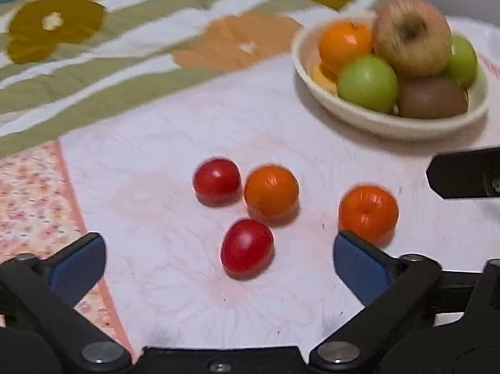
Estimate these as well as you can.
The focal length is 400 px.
If a cursor that belongs on the tomato located at (250,244) sat on the green apple located at (368,81) instead, which way would it be off, left or right? -> right
Suppose the large apple located at (410,32) leans over sideways onto the tomato located at (250,244). Which side of the large apple located at (410,32) should be propped, right or left, camera's view? -> left
Which vertical line of a 3x3 composition grid lies closer to the green apple located at (368,81): left or right? -> right
